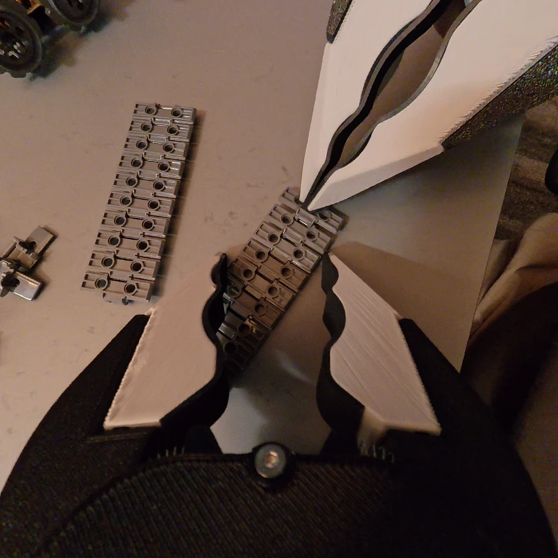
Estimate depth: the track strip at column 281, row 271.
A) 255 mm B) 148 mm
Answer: B)
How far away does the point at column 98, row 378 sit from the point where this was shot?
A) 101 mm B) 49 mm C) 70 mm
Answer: C)
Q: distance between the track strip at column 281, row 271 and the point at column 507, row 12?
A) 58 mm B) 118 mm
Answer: B)
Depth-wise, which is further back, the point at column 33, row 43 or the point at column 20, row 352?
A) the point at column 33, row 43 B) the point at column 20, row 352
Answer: A)
